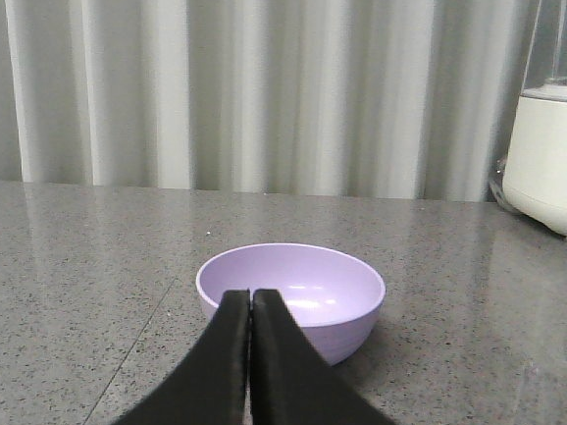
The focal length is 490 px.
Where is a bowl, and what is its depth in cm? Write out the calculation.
Location: (333, 292)
Opposite edges: (209, 259), (374, 322)
Apparent size = √((374 - 209)² + (322 - 259)²) = 177 px
Real size ≈ 13.2 cm
Depth = focal length · real size / apparent size = 490 · 13.2 / 177 = 36.5 cm
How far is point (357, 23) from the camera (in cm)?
71.4
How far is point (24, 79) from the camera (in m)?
0.783
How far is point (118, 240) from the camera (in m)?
0.568
